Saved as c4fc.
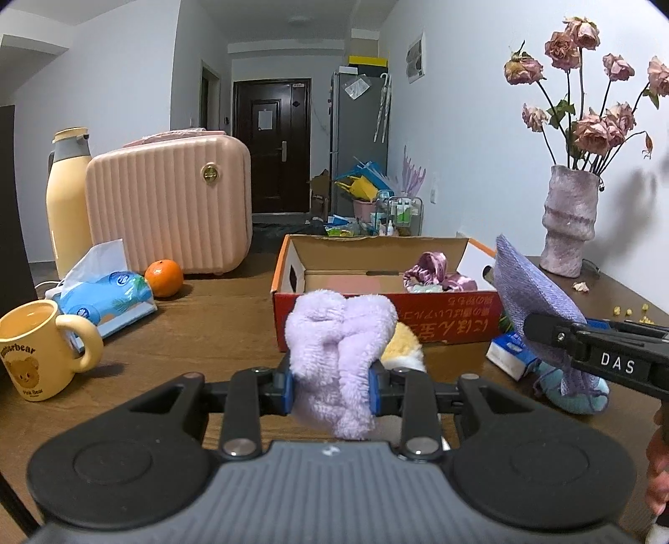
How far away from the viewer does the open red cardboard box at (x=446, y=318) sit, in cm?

approx. 32 centimeters

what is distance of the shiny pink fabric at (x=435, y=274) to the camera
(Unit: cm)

approx. 43 centimeters

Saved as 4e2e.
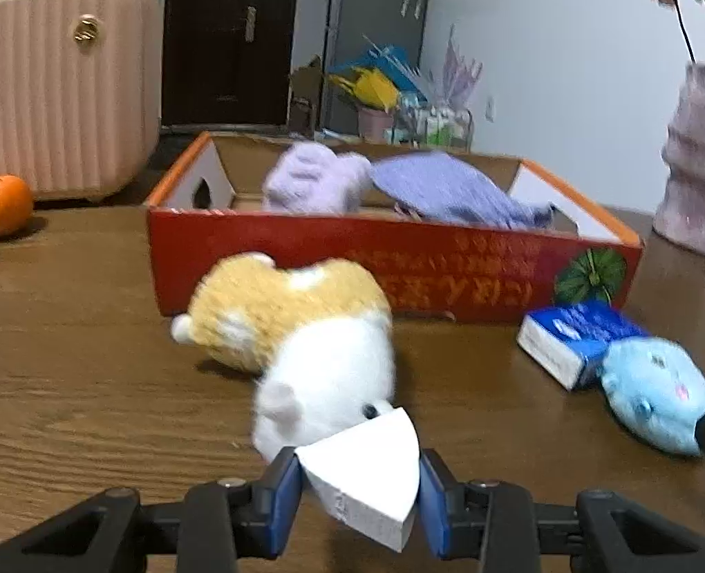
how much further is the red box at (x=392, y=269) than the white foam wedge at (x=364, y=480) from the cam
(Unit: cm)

approx. 17 centimeters

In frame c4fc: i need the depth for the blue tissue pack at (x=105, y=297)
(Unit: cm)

approx. 32 centimeters

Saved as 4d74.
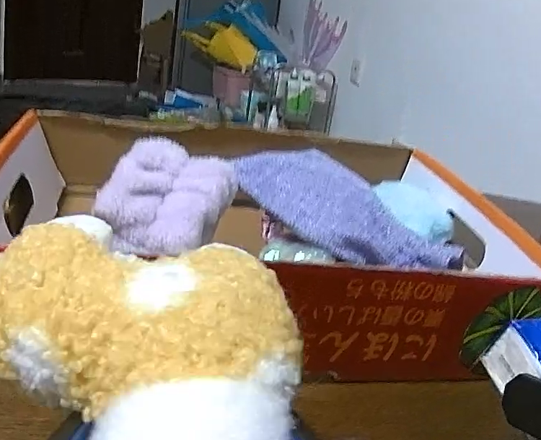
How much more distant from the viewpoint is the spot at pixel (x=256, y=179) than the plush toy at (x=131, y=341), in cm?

approx. 18 centimeters

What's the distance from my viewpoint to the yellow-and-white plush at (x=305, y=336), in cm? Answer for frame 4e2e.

approx. 22 centimeters

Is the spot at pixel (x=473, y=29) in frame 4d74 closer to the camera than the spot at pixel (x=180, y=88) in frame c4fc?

yes

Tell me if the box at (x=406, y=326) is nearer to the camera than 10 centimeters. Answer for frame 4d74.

no

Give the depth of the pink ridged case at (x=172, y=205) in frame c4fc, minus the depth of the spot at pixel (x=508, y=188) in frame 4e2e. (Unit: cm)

-8 centimeters

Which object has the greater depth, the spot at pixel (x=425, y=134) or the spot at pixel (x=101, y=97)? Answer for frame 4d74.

the spot at pixel (x=101, y=97)

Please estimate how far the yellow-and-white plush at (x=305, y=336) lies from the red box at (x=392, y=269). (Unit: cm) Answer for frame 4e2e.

approx. 10 centimeters

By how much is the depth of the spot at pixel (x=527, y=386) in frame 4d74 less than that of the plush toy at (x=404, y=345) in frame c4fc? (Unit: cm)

9 centimeters

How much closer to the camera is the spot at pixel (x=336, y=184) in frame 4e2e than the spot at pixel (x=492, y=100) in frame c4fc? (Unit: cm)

78 centimeters

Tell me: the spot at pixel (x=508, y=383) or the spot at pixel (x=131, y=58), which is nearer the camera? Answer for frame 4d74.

the spot at pixel (x=508, y=383)

